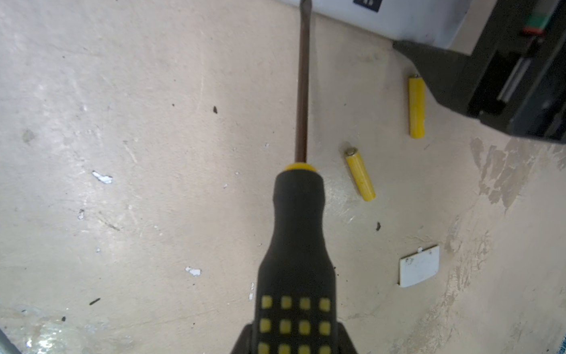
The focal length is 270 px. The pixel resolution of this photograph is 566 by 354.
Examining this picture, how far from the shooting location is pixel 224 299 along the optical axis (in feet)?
0.679

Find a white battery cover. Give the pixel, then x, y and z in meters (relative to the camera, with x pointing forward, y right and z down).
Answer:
(418,265), at (0.269, 0.138, 0.085)

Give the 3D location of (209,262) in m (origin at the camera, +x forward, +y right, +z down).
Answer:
(0.193, -0.052, 0.057)

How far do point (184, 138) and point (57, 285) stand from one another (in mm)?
112

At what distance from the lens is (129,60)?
141 millimetres

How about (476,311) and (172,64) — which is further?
(476,311)

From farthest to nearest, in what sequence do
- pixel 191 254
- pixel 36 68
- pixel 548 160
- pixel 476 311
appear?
pixel 476 311, pixel 548 160, pixel 191 254, pixel 36 68

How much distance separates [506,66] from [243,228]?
16.3cm

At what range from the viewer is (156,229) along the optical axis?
0.172 m

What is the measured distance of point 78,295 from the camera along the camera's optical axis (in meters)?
0.170

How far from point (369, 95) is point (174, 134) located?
0.427ft

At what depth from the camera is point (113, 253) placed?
169 millimetres

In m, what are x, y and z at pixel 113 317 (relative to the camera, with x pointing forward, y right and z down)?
(0.182, -0.113, 0.088)

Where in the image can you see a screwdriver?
[297,218]

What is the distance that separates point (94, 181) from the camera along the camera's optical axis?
15.3cm

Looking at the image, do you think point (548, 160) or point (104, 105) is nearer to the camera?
point (104, 105)

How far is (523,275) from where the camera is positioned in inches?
14.32

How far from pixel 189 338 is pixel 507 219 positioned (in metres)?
0.351

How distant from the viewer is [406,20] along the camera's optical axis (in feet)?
0.529
